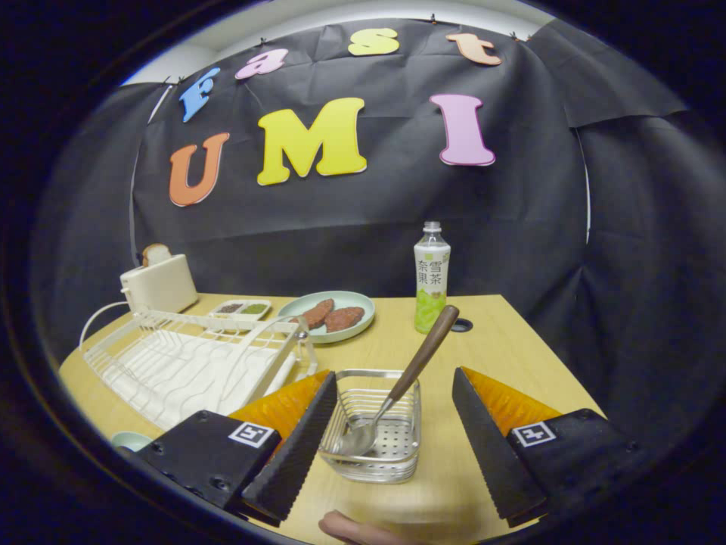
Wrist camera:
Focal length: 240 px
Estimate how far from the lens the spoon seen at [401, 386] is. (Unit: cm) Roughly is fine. Somewhere near 16 centimeters.
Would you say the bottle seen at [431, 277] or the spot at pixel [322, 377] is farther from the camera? The bottle seen at [431, 277], it's more distant.
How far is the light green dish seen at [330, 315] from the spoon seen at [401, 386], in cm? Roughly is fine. My estimate is 34 centimeters.
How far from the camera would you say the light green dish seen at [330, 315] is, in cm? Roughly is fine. Maybe 49 centimeters.
